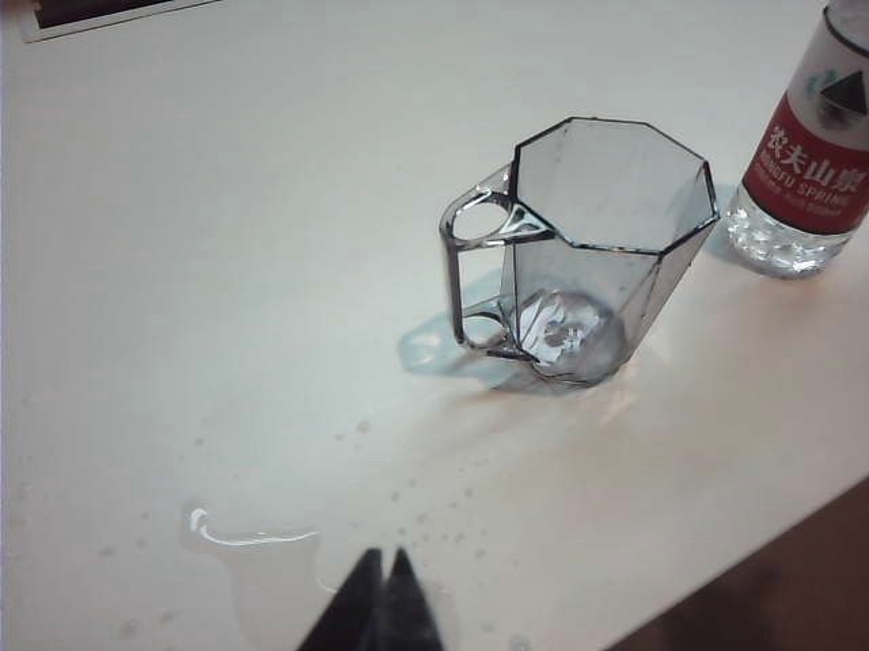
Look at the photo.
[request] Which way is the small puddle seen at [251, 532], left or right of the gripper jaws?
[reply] Left.
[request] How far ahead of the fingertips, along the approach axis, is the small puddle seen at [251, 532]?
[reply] The small puddle seen at [251, 532]: 119 millimeters.
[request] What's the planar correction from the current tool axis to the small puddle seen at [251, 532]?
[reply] Shift 73 millimeters left and 121 millimeters down.
